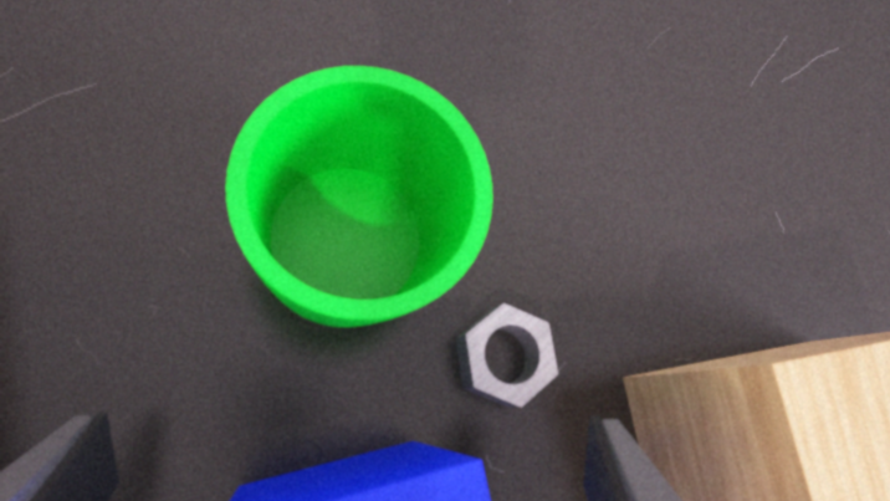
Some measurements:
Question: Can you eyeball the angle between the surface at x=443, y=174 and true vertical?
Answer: about 4°

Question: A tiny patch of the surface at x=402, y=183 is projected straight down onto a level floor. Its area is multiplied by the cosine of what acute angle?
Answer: about 84°

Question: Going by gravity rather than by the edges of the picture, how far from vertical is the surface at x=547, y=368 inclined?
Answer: about 90°

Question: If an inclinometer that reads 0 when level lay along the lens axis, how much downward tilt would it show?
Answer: about 73°

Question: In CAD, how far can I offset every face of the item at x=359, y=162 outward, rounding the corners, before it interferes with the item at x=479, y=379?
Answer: about 1.3 centimetres

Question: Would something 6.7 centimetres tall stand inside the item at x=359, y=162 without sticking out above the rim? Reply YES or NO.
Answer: NO

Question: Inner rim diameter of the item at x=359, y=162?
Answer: about 4.0 centimetres

